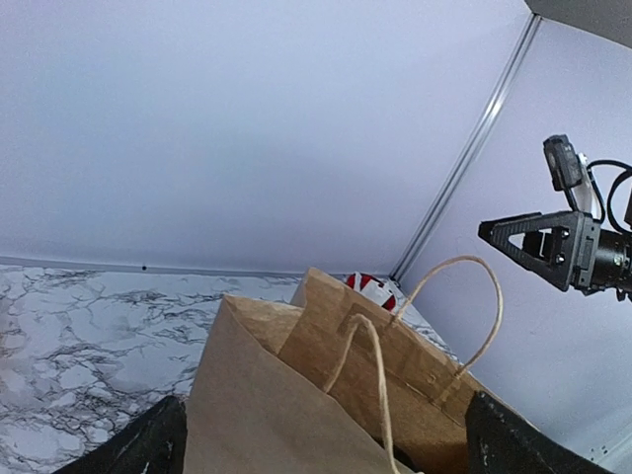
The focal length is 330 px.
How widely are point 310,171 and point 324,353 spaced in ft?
1.55

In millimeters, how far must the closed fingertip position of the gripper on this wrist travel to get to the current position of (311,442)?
110

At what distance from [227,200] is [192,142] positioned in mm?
148

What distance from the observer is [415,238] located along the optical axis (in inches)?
40.02

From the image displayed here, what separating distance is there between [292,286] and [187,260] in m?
0.26

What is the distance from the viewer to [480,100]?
2.631 feet

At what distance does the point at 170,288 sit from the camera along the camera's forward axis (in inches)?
23.92

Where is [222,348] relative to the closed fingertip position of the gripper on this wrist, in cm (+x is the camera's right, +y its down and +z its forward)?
(-7.1, 2.1, 12.8)

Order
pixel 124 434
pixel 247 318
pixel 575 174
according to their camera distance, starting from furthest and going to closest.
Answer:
pixel 575 174 > pixel 247 318 > pixel 124 434

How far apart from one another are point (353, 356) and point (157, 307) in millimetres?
415

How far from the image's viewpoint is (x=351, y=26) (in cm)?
54.3

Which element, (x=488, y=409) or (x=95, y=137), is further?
(x=95, y=137)

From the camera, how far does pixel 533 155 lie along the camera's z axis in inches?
28.85

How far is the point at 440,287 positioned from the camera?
955 mm

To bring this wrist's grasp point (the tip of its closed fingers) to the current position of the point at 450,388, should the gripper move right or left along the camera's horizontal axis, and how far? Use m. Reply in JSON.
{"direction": "right", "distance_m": 0.110}

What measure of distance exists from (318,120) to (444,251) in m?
0.56

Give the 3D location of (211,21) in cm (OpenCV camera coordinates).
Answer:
(-17.9, -36.0, 43.8)

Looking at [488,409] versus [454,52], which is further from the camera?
[454,52]

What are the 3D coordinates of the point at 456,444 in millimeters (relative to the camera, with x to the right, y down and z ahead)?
(124, 185, 251)

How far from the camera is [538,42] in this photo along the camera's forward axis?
2.268 ft

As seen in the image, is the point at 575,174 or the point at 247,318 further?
the point at 575,174

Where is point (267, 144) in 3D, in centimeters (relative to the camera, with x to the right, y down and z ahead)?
(-10.6, -19.1, 62.2)

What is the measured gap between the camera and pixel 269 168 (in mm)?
655

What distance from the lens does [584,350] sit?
1.922 feet

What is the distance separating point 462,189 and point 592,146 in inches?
15.93

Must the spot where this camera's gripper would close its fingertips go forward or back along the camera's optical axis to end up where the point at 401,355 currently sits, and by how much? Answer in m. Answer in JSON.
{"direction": "forward", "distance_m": 0.185}

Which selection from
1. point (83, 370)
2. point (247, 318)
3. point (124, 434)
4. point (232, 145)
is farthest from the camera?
point (232, 145)
